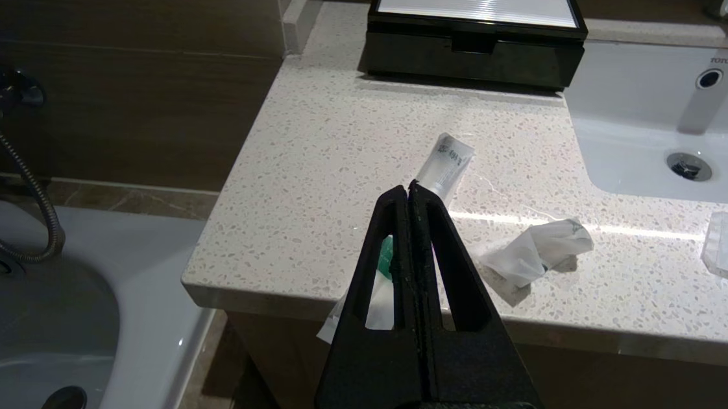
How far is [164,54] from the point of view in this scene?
516mm

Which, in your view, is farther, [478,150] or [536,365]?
[478,150]

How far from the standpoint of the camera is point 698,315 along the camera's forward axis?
27.3 cm

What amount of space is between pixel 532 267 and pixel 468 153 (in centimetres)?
13.4

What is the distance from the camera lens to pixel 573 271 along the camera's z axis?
0.298m

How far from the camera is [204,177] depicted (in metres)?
0.681

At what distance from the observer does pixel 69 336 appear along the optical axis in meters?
0.835

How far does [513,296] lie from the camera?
0.934ft

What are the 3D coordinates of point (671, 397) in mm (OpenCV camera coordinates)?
(269, 169, 353)

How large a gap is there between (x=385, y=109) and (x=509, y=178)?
0.470ft

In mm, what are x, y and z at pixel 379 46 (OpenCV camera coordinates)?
(15, -160, 432)

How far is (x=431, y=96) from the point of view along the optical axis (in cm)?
44.3

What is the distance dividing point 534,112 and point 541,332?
23.6cm

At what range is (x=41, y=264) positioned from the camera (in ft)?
2.106

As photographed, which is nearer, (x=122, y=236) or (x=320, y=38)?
(x=320, y=38)

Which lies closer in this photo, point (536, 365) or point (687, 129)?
point (536, 365)

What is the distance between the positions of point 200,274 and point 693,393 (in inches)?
16.21

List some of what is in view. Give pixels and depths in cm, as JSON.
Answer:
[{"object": "black box", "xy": [477, 27], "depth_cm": 41.0}, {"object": "bathtub", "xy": [35, 346], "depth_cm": 88.0}, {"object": "long toothbrush packet", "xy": [444, 164], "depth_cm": 35.4}, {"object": "crumpled small sachet", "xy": [534, 254], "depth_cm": 28.1}]
